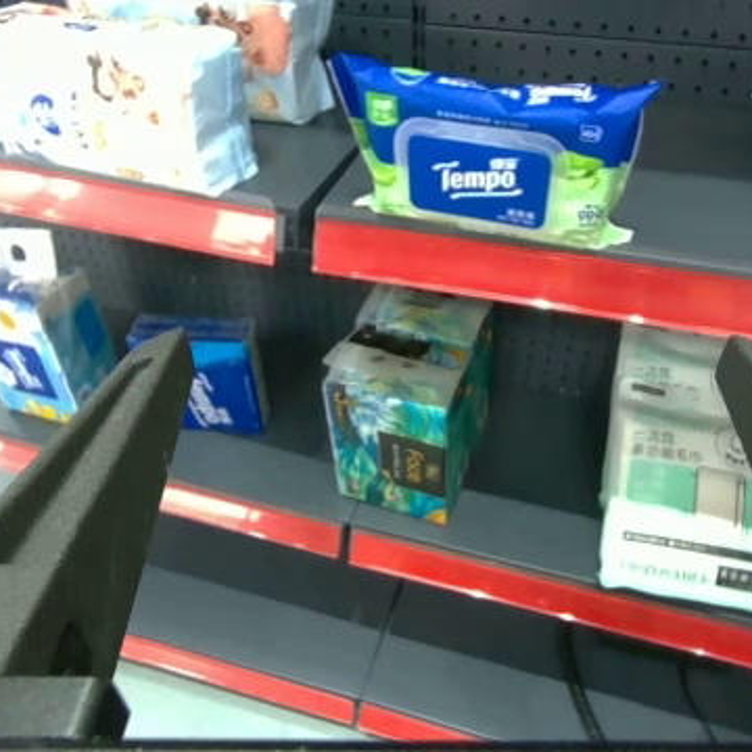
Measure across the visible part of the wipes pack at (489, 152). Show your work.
Real size ~ 18.2 cm
Edge pixels: (357, 141), (632, 165)
Size in pixels = sqrt((632 - 357)**2 + (165 - 141)**2) = 276 px
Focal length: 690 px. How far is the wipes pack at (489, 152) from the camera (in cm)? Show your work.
Depth = focal length * real size / size in pixels = 690 * 18.2 / 276 = 45.5 cm
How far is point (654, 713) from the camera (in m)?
0.975
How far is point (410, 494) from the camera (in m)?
0.752
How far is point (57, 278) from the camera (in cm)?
77.5
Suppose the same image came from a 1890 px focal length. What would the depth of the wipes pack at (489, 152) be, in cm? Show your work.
Depth = focal length * real size / size in pixels = 1890 * 18.2 / 276 = 124.6 cm
